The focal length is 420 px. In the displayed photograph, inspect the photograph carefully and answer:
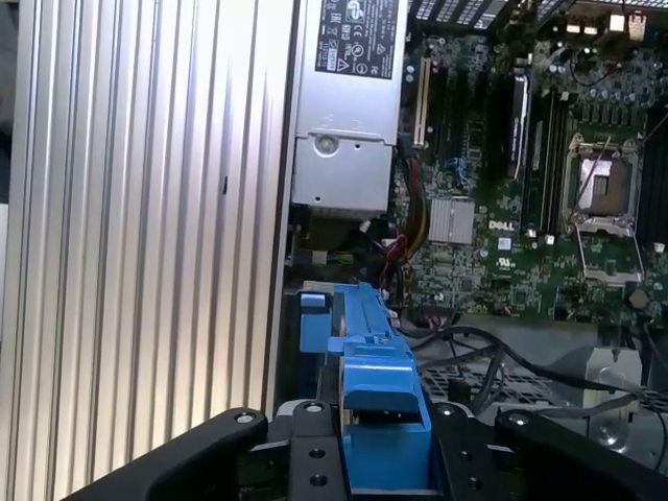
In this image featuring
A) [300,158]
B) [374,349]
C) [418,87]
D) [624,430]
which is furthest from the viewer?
[418,87]

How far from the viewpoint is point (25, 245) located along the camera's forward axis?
44.3 cm

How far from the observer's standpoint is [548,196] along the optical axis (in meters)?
0.43

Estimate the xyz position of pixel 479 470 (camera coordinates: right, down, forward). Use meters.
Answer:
(0.031, 0.045, 0.086)

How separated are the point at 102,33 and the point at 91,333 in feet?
1.05

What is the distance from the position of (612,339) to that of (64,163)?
2.051 ft

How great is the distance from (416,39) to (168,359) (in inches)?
16.64

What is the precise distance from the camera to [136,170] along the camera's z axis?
44.2 cm

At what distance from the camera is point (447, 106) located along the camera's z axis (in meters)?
0.42

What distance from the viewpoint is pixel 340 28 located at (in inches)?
10.71

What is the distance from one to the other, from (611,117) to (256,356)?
0.45 metres

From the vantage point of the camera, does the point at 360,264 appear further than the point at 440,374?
No

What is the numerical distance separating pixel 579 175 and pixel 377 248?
0.787 ft

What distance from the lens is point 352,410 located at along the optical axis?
0.11 m

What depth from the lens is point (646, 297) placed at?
42.9 centimetres

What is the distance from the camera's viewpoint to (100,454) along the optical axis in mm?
436

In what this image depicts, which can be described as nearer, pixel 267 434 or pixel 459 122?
pixel 267 434

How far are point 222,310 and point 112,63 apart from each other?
0.953 feet

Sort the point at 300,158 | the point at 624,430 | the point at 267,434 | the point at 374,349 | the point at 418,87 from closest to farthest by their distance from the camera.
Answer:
the point at 267,434 → the point at 374,349 → the point at 300,158 → the point at 624,430 → the point at 418,87

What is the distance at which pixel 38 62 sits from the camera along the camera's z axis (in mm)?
440

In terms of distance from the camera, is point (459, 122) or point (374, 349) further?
point (459, 122)

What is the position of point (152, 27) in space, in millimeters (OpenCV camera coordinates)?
(-193, -245, 437)

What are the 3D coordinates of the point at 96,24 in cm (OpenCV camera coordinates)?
(-25.2, -24.6, 43.4)
